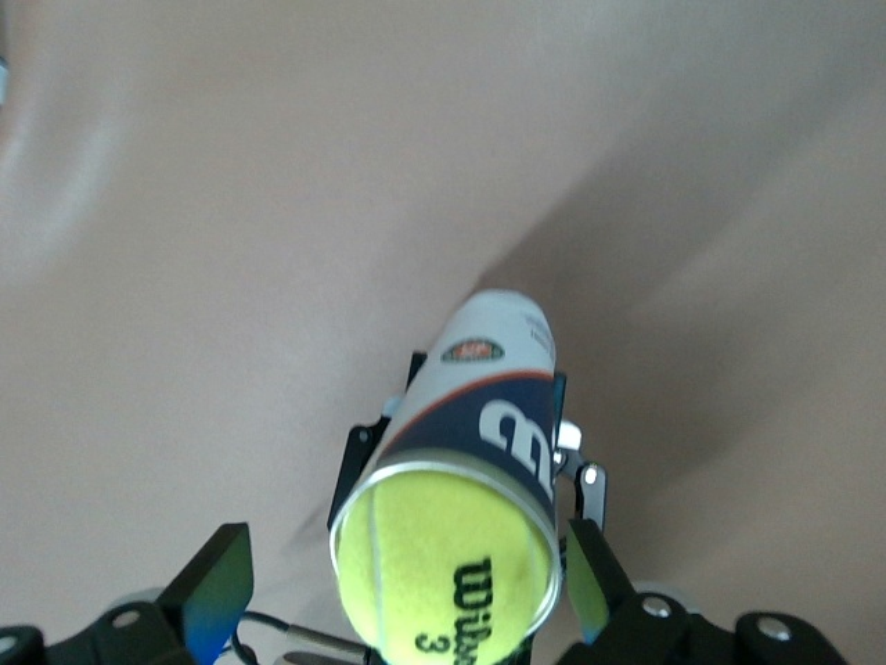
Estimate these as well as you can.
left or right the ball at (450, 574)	right
